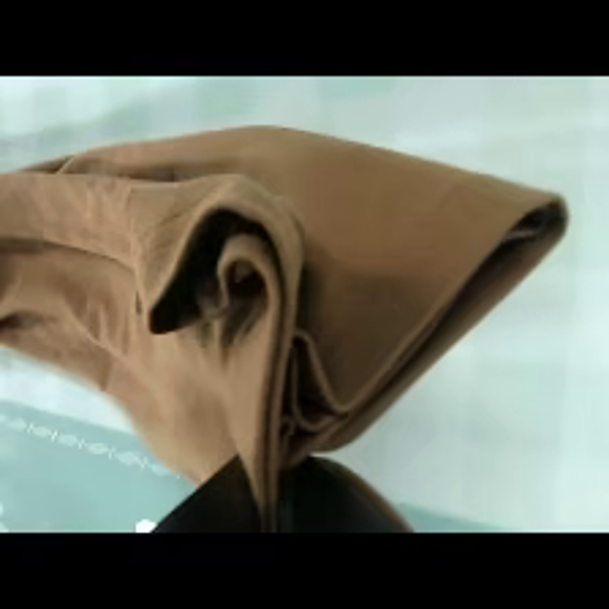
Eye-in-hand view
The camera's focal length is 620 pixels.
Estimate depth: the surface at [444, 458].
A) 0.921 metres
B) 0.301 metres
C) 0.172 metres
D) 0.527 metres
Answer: B)
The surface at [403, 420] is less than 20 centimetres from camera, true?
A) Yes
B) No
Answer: B)
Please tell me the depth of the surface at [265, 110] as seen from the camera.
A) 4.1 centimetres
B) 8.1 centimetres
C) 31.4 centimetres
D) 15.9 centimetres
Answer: C)
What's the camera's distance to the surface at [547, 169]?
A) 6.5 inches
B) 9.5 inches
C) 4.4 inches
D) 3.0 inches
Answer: B)
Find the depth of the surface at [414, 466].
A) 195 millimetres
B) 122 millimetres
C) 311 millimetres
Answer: C)
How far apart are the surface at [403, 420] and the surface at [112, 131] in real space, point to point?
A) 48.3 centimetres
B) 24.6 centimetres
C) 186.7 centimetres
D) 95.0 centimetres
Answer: B)
